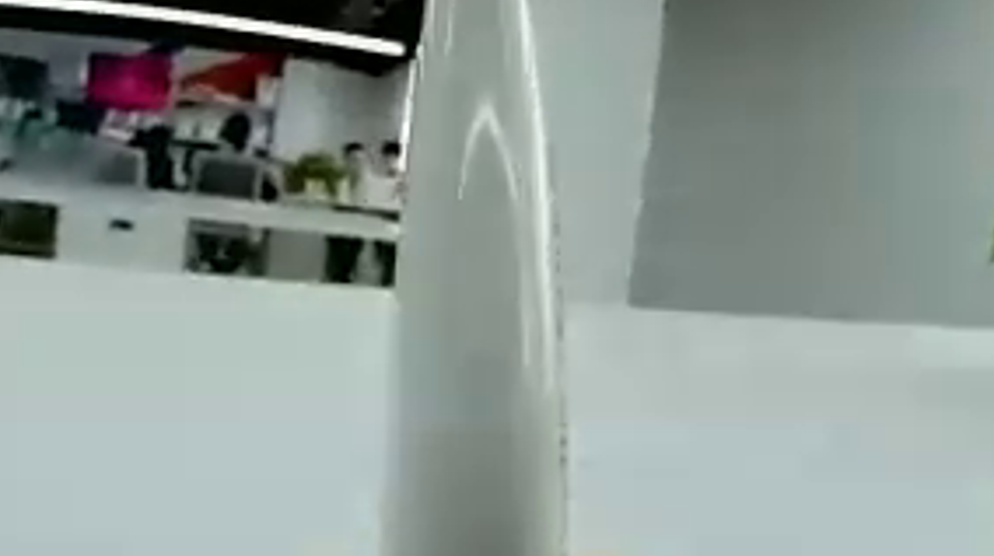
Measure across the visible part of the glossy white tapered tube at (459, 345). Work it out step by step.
Actual size: about 1.9 cm
Opposite edges: (395, 345), (556, 347)
Apparent size = sqrt((556 - 395)^2 + (347 - 345)^2) = 161 px
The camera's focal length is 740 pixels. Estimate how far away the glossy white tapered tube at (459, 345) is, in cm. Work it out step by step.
Depth = focal length * actual size / apparent size = 740 * 1.9 / 161 = 8.7 cm
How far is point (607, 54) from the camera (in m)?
2.914
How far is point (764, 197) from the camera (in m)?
3.269
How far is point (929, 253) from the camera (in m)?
2.377
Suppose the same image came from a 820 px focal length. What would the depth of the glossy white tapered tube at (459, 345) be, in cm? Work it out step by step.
Depth = focal length * actual size / apparent size = 820 * 1.9 / 161 = 9.7 cm
